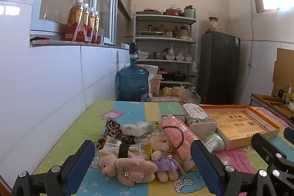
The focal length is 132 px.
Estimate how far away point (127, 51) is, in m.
1.525
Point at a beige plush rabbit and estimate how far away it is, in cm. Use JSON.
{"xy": [126, 167], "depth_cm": 20.2}
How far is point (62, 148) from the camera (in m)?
0.282
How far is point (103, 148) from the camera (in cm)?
26.7
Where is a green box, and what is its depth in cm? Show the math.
Position in the image: (171, 110)
Endpoints: (159, 110), (185, 113)
Apparent span = √((185 - 159)² + (113 - 110)²) = 26 px
True span ≈ 7.2 cm
Distance = focal length × true span / apparent span = 132 × 7.2 / 26 = 36.6 cm
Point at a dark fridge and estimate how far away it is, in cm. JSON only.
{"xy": [220, 66], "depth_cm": 172.1}
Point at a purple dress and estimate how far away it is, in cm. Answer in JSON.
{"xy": [164, 158], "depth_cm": 23.4}
